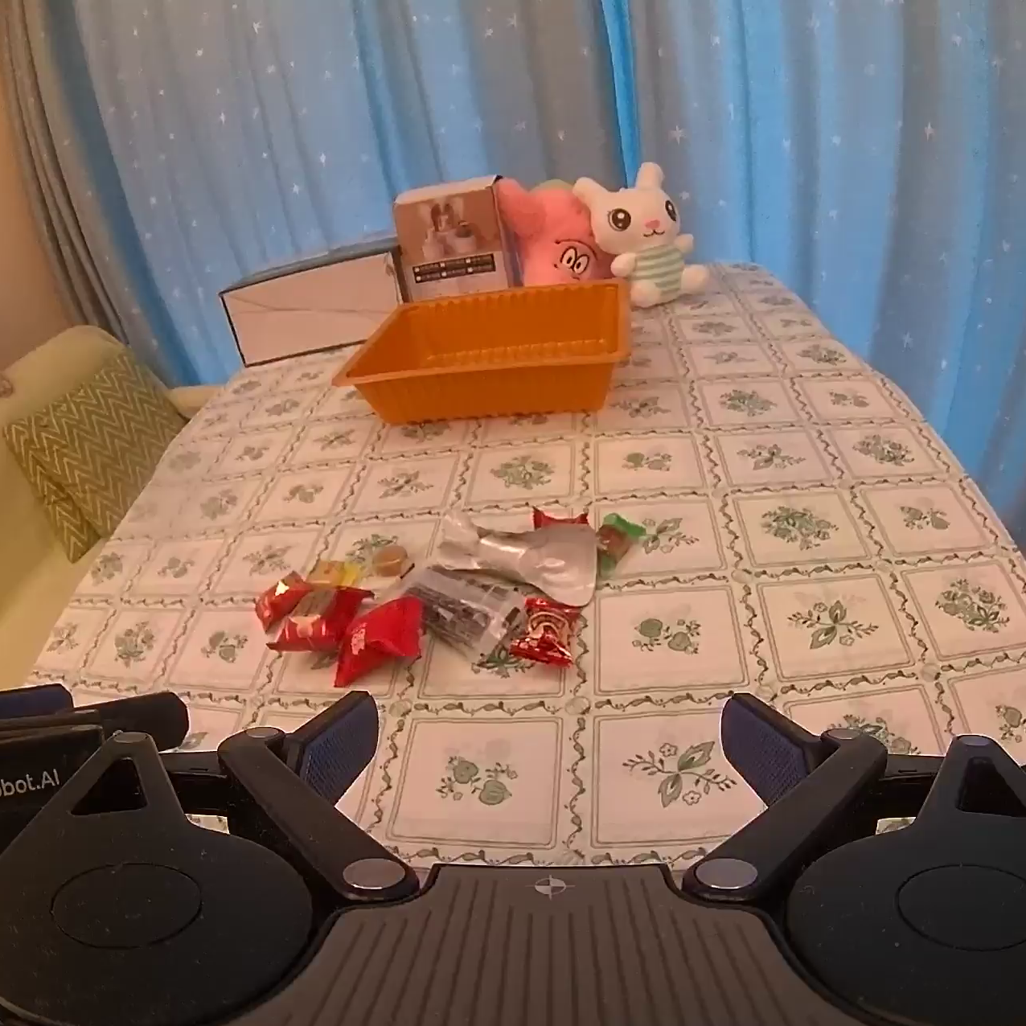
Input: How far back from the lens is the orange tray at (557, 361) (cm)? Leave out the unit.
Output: 48.0
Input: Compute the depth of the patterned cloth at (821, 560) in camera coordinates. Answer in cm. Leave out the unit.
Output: 36.9
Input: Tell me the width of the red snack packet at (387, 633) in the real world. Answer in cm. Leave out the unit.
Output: 3.0
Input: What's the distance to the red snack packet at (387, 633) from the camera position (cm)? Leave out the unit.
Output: 33.5
